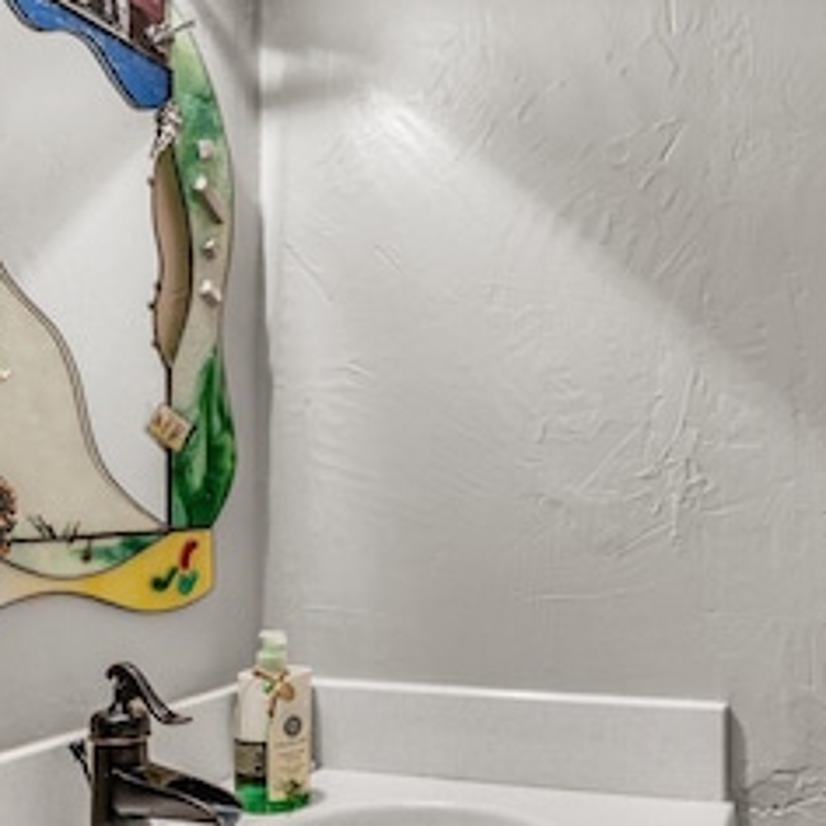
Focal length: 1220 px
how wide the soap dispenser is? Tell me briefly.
Roughly 2.8 inches.
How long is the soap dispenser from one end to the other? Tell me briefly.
I make the soap dispenser about 6.9 inches.
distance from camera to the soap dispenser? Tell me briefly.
It's 46.5 inches away.
